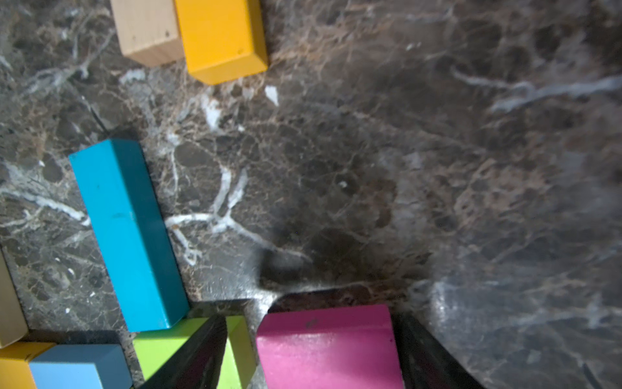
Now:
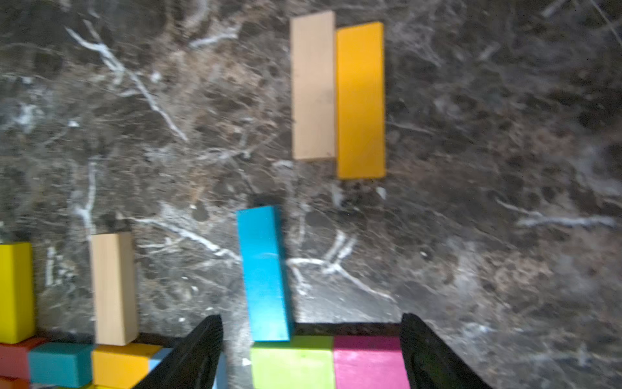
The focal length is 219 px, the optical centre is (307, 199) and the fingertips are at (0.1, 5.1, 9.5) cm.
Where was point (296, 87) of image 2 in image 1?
out of view
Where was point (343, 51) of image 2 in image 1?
out of view
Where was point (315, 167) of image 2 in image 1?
[175, 72]
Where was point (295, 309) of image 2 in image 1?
[188, 285]
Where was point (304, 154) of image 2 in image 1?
[133, 44]
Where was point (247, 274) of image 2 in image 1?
[102, 244]
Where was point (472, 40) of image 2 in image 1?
out of view
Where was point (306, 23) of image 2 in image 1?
out of view
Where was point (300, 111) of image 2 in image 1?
out of view
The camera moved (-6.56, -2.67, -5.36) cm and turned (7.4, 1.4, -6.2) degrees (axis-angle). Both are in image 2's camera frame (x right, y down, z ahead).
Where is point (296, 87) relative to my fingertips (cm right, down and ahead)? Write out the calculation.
Match in image 1: out of view, so can't triangulate
Estimated depth ≈ 15.1 cm
Right of the camera ≈ -0.8 cm
Down from the camera ≈ -7.2 cm
Offset = (right, down, depth) - fingertips = (-0.8, -7.2, 15.1) - (0.1, 5.1, 9.5) = (-0.9, -12.3, 5.6) cm
Between the fingers? no
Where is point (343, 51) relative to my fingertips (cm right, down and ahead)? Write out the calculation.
Match in image 1: out of view, so can't triangulate
Estimated depth ≈ 14.5 cm
Right of the camera ≈ 2.4 cm
Down from the camera ≈ -9.2 cm
Offset = (right, down, depth) - fingertips = (2.4, -9.2, 14.5) - (0.1, 5.1, 9.5) = (2.3, -14.3, 5.0) cm
Between the fingers? no
